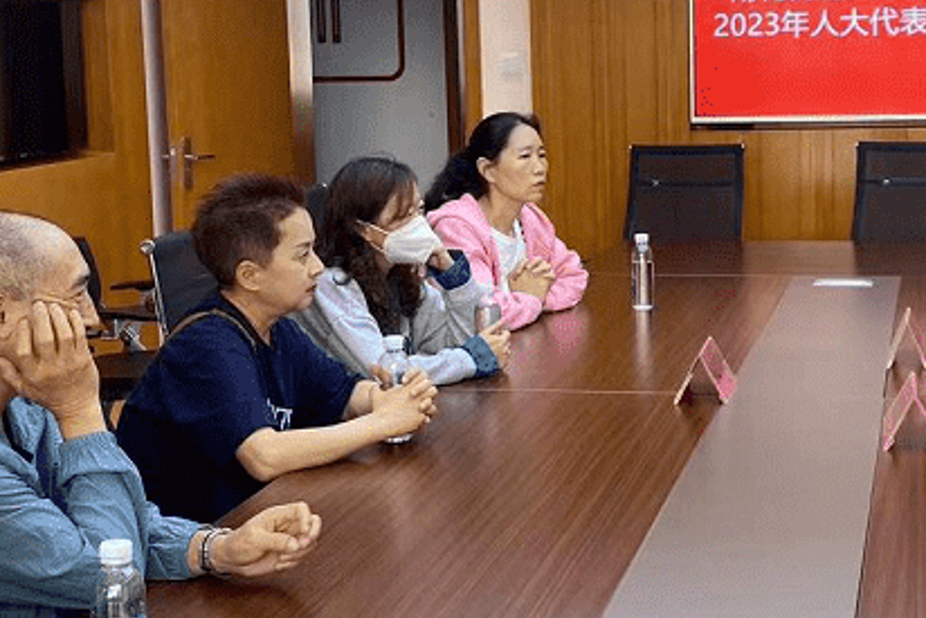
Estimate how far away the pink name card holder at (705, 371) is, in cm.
313.9
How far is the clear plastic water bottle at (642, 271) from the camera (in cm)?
427.7
